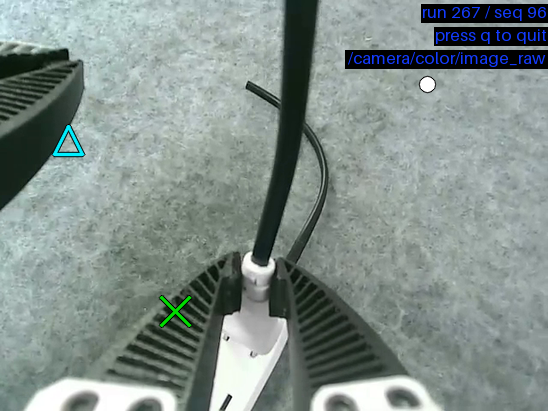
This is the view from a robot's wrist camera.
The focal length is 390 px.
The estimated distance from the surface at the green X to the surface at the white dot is 0.20 m.
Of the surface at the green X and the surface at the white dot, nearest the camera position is the surface at the green X.
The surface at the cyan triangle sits 0.24 m from the camera.
